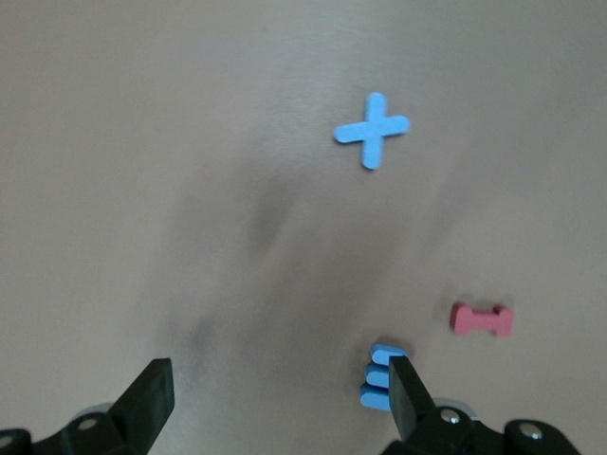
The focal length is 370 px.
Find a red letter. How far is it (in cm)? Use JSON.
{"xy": [482, 318], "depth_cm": 20.2}
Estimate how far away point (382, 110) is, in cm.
18.5
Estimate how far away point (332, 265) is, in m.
0.204
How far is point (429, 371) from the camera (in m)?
0.214
